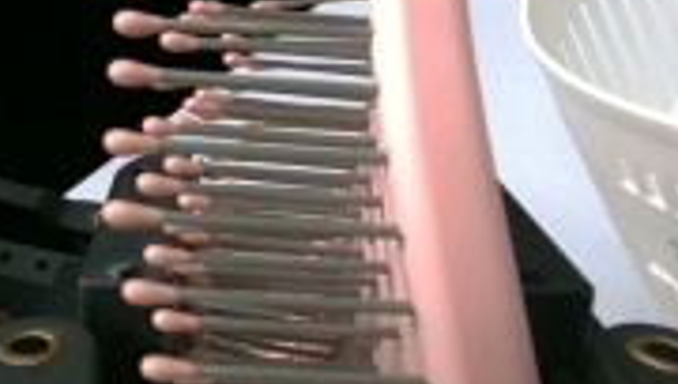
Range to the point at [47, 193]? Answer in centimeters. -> Roughly 21.0 centimeters.
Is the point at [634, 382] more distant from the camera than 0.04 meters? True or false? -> true
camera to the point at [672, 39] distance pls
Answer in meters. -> 0.253 meters.
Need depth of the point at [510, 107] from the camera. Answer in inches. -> Around 14.0 inches.
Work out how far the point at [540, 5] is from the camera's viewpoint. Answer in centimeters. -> 21.3 centimeters or so.
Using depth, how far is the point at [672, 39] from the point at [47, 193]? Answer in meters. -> approx 0.185 meters
